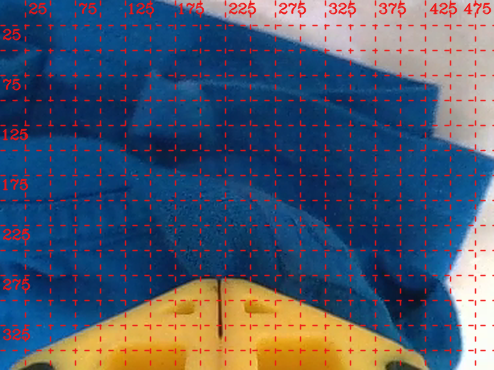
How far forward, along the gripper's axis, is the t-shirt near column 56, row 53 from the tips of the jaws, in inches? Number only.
2.0

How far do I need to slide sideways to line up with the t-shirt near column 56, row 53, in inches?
left 1.5

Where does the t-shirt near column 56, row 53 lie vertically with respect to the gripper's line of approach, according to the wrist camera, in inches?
up 1.2

